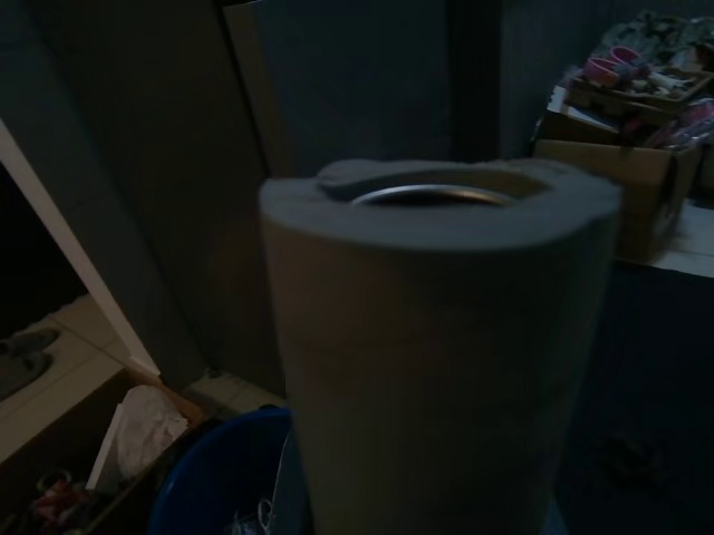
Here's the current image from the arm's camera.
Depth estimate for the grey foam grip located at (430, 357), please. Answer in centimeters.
Depth: 6.7 centimeters.
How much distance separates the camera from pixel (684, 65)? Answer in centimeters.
145.4 centimeters from the camera.
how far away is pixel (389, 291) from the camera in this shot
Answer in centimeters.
6.4 centimeters or so.
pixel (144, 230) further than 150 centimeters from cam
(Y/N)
N.
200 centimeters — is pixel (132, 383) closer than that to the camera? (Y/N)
Y.
